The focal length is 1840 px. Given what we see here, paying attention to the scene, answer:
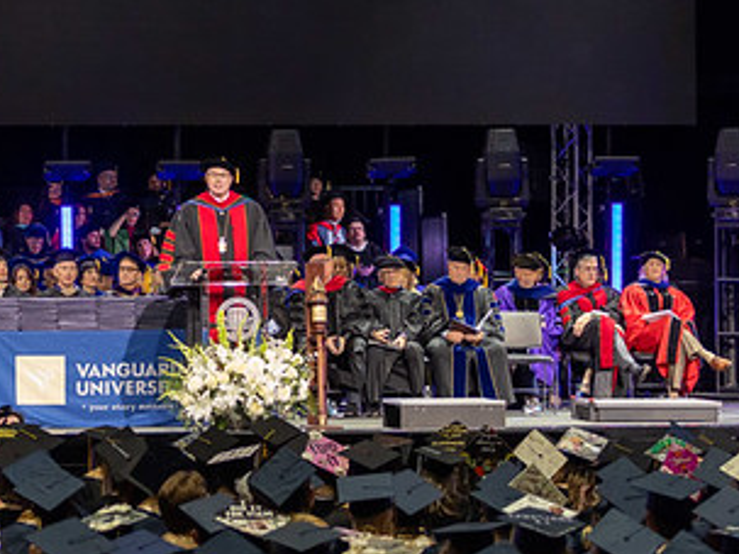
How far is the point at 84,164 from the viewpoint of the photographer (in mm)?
14079

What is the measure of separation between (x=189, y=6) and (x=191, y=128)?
89.4 inches

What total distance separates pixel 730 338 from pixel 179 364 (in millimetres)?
5427

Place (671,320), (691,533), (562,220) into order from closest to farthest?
(691,533)
(671,320)
(562,220)

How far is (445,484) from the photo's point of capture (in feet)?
22.7

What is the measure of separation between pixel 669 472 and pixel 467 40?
709 cm

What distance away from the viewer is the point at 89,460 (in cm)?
739

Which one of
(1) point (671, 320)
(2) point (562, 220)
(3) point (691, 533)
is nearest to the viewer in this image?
(3) point (691, 533)

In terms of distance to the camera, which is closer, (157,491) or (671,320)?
(157,491)

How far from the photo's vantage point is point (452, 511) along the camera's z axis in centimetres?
650

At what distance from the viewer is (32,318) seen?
10564 millimetres

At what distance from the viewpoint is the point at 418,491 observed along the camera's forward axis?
20.1 feet

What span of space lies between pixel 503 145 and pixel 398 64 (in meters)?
0.94

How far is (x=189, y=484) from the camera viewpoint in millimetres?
5730

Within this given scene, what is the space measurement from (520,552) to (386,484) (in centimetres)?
113

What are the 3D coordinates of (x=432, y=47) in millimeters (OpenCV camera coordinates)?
(453, -1648, 13359)

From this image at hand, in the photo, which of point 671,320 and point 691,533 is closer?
point 691,533

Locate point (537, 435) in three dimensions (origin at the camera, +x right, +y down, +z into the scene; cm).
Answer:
(63, 60, 717)

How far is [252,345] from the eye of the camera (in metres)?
9.72

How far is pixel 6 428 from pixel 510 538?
4.11 meters

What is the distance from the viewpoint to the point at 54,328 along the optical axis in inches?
415

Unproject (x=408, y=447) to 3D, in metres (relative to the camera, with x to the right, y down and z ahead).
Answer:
(0.17, 0.75, 8.23)

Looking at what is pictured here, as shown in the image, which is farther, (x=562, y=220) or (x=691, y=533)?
(x=562, y=220)
